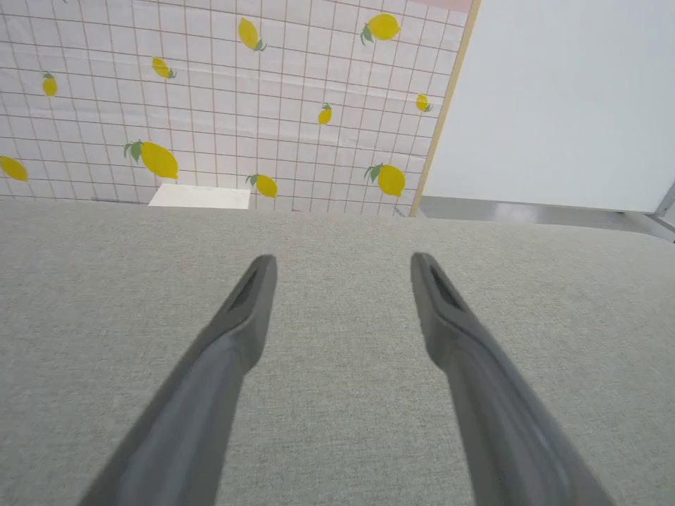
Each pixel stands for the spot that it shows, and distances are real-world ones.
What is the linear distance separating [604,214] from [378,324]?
159.3 cm

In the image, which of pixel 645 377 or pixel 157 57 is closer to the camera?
pixel 645 377

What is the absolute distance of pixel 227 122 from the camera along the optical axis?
2.553ft

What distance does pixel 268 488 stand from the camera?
0.555ft

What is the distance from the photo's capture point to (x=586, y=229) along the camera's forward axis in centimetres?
51.8

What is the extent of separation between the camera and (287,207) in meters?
0.938

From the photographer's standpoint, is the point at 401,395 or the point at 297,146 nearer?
the point at 401,395

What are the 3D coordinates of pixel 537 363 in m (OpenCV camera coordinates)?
(0.151, 0.083, 0.259)

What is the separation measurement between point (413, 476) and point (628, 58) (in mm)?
1378

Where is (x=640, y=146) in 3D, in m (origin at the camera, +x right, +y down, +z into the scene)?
(1.096, -0.385, 1.198)

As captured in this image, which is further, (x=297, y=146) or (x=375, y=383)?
(x=297, y=146)

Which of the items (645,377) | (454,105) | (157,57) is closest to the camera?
(645,377)

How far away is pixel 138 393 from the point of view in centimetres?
19.5

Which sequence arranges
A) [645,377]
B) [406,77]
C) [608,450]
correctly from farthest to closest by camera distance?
1. [406,77]
2. [645,377]
3. [608,450]

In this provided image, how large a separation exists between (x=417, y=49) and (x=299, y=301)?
71.3cm

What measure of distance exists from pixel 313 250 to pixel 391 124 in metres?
0.615

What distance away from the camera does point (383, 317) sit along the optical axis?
0.273 meters

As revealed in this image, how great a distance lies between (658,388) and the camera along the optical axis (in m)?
0.259

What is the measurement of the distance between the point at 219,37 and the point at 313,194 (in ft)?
1.374

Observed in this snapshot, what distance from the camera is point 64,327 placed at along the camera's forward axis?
0.728ft

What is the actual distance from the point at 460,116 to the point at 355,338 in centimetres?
98.9

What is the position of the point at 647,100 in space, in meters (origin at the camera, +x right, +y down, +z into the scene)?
(1.035, -0.508, 1.091)

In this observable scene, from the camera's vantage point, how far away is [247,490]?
16.7 cm
